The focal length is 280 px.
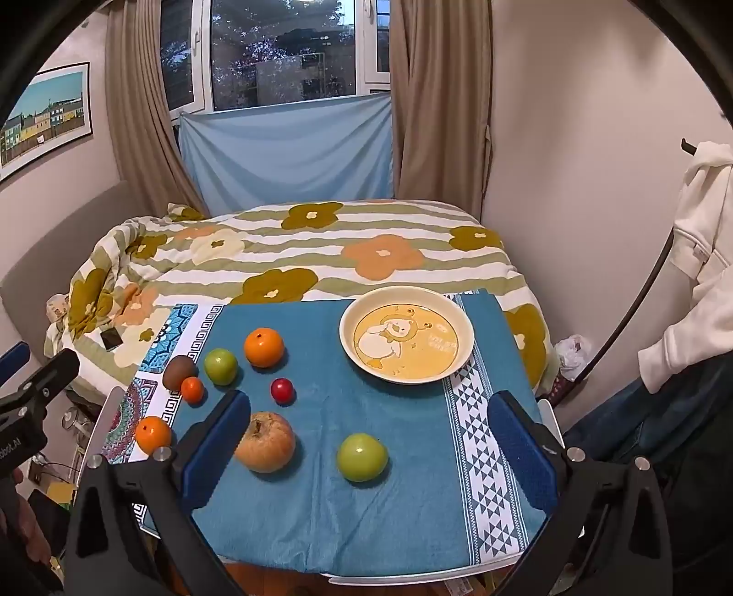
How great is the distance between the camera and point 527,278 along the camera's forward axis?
1069 millimetres

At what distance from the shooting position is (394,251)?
986 millimetres

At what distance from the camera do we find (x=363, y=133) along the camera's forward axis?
53.27 inches

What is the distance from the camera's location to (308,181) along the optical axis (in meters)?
1.513

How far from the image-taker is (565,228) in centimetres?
78.0

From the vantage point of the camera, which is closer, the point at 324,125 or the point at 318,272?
the point at 318,272

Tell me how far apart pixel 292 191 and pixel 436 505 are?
1686 millimetres

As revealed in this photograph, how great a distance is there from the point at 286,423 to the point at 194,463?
23.7cm

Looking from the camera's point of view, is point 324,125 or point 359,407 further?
point 324,125

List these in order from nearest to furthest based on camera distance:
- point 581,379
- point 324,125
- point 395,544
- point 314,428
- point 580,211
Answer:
point 395,544
point 314,428
point 581,379
point 580,211
point 324,125

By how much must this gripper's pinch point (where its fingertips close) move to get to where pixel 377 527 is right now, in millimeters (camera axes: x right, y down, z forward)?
(10, 188, 104)

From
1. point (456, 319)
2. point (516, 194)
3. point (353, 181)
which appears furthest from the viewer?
point (353, 181)

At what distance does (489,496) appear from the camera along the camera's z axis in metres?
0.249

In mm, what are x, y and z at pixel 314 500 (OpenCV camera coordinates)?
(-58, 205, 256)

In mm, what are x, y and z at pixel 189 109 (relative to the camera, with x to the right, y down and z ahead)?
(-1051, -1206, 1079)

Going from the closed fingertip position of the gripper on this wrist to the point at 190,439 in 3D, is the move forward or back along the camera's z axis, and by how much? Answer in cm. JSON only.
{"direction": "back", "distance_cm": 6.0}

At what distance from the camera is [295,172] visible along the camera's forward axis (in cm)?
146.8

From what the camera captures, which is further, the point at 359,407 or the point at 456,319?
the point at 456,319

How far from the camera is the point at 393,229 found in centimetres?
110.2

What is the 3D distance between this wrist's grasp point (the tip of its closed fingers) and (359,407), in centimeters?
23.6

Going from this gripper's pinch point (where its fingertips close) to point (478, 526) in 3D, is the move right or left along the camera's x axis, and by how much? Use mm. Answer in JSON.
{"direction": "right", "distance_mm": 119}

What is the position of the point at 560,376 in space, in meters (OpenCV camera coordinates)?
(0.611, 0.199, 0.720)

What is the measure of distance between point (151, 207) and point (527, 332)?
2103 millimetres

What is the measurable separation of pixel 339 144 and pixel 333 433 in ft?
5.047

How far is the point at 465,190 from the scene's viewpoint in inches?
56.61

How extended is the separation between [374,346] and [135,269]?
1.113 m

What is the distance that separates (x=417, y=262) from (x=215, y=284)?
2.330ft
